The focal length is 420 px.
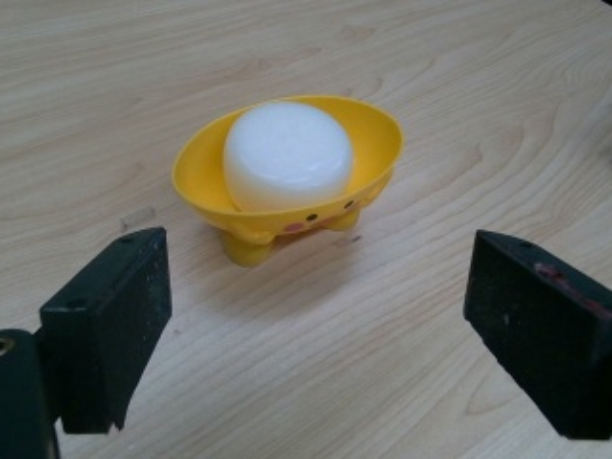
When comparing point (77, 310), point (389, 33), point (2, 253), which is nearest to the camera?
point (77, 310)

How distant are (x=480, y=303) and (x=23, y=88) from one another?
33.0cm

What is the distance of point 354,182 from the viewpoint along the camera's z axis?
0.230 meters

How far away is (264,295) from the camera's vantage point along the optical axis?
226mm

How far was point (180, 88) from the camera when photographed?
31.0 centimetres

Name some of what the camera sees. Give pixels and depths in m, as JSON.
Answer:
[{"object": "small yellow footed bowl", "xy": [370, 144], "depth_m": 0.241}]

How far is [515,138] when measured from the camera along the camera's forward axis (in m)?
0.334

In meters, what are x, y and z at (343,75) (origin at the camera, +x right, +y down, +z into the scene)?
(0.031, -0.128, 0.349)

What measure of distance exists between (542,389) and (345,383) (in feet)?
0.457

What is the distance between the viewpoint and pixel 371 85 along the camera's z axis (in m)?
0.346

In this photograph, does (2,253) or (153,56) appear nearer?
(2,253)

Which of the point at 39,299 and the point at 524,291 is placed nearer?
the point at 524,291

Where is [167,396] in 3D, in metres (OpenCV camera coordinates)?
(-0.065, 0.078, 0.189)

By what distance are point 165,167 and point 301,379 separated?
0.157 metres

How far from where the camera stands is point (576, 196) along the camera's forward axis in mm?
307

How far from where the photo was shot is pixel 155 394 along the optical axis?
189 mm

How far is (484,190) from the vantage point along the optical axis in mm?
296

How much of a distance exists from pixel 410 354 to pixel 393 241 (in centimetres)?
7.0
